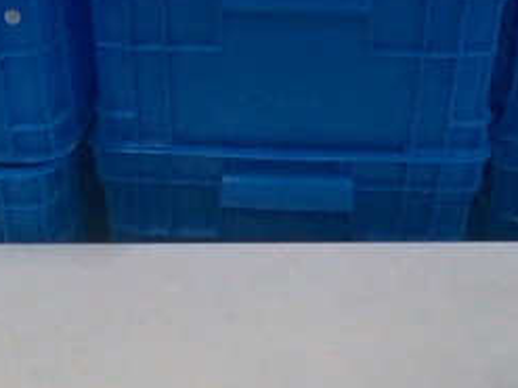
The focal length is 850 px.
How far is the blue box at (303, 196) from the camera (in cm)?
68.0
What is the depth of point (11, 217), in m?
0.63
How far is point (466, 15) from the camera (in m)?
0.60
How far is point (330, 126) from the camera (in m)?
0.65
